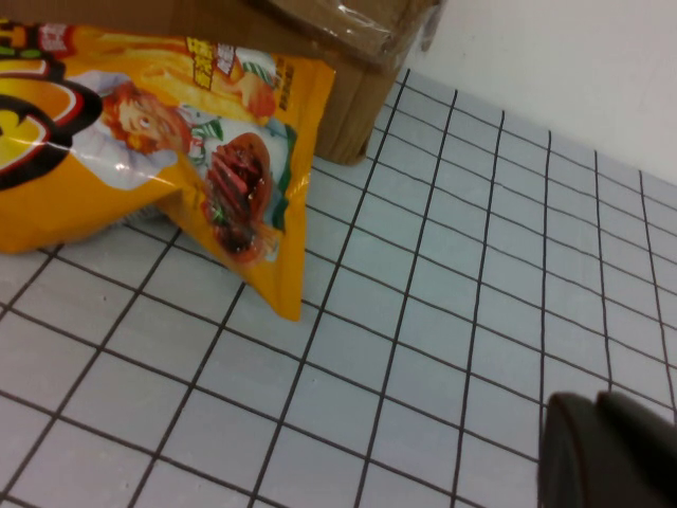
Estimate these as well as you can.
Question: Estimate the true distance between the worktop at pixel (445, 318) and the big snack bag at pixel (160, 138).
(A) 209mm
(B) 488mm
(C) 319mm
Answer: (A) 209mm

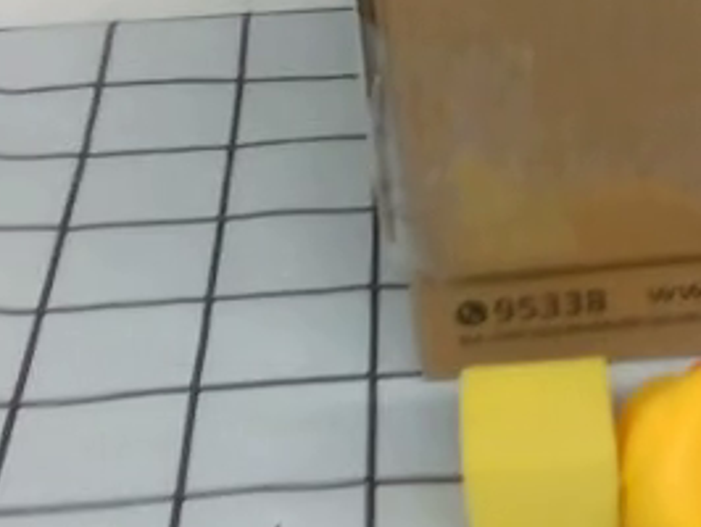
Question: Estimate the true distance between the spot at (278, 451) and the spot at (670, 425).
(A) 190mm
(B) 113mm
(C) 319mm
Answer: (B) 113mm

